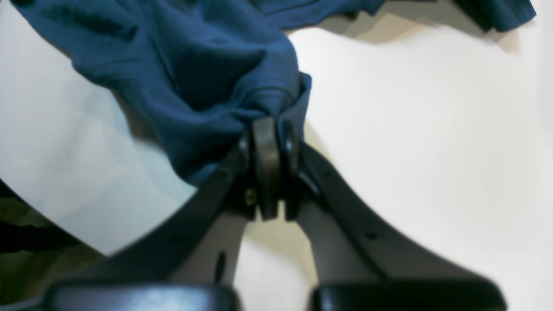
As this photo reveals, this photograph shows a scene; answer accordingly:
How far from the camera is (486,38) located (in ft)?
0.585

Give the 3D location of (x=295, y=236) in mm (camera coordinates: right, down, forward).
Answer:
(13, 58, 170)

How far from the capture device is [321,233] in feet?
0.252

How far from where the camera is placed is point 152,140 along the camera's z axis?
19.5 centimetres

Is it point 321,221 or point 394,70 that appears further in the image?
point 394,70

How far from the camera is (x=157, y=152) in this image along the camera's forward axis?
19.3cm

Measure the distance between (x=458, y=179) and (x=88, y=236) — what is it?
282 mm

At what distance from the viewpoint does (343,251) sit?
2.42 inches

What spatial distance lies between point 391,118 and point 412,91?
1.04 inches

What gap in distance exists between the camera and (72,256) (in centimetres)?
99.2

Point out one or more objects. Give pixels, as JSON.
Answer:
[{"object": "cloth", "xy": [194, 77]}]

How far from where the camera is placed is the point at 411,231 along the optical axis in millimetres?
161

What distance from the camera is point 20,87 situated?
0.220 m

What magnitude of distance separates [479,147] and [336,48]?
0.415 feet

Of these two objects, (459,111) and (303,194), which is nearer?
(303,194)

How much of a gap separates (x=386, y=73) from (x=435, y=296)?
7.02 inches

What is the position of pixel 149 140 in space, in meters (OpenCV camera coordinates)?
(-0.105, -0.013, 0.195)
